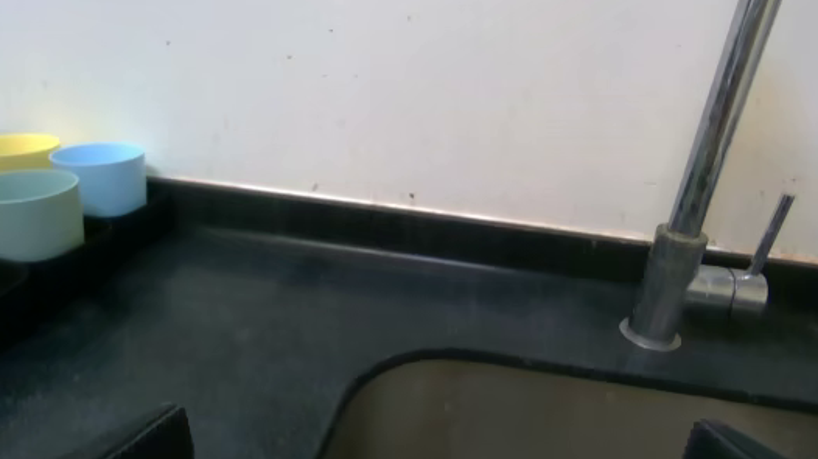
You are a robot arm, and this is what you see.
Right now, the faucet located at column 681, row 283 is 33.4 cm from the gripper tips.
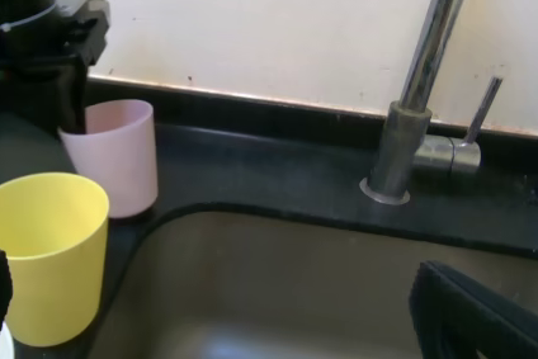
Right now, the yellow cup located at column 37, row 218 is 20.7 cm from the gripper tips.
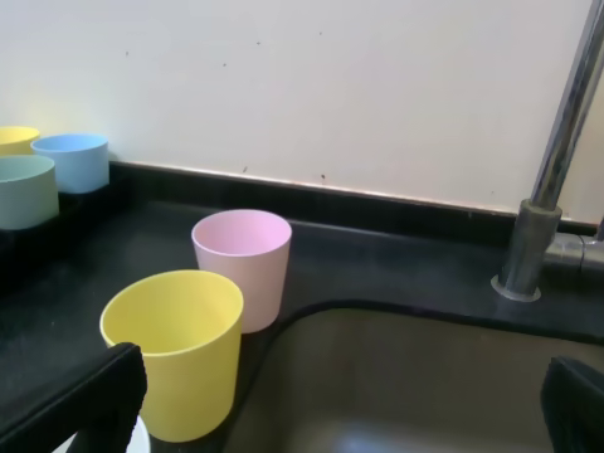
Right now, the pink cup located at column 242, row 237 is 27.3 cm from the gripper tips.
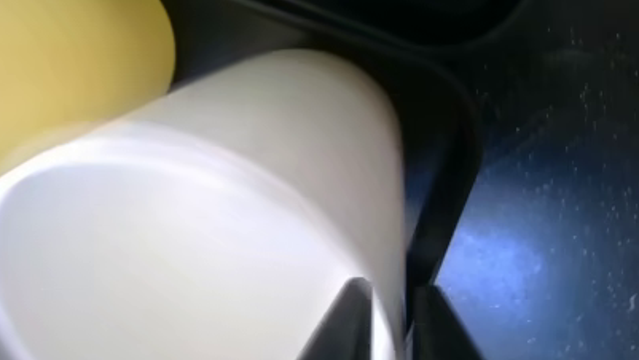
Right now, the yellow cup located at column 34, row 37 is 9.4 cm from the gripper tips.
